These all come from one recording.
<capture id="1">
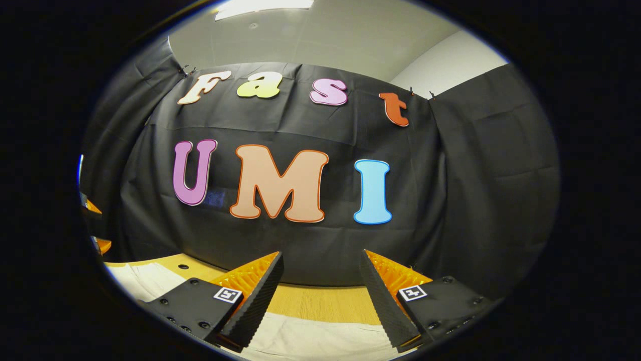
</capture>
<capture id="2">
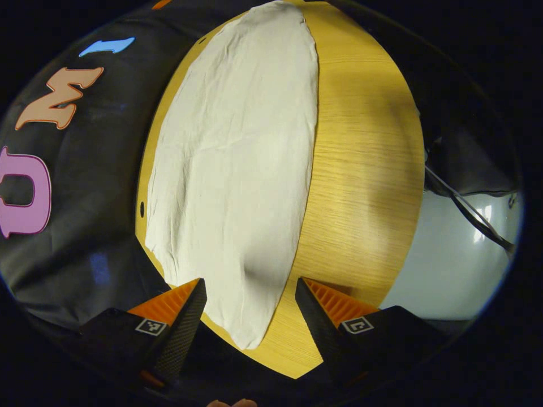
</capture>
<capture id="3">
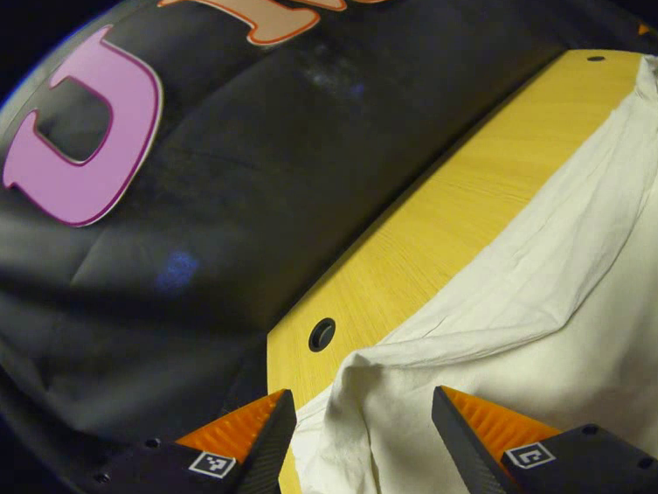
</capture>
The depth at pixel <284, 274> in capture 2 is 15.0cm.
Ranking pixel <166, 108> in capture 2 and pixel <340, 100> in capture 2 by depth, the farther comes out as pixel <166, 108> in capture 2.
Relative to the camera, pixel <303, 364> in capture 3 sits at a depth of 36.2cm.
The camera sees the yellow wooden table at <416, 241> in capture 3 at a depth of 34.9cm.
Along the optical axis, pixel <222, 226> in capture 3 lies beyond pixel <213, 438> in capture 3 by 32.8cm.
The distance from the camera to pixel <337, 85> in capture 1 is 77.6cm.
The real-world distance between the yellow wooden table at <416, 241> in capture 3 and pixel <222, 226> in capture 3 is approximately 28.2cm.
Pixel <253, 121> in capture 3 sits 34.2cm from the camera.
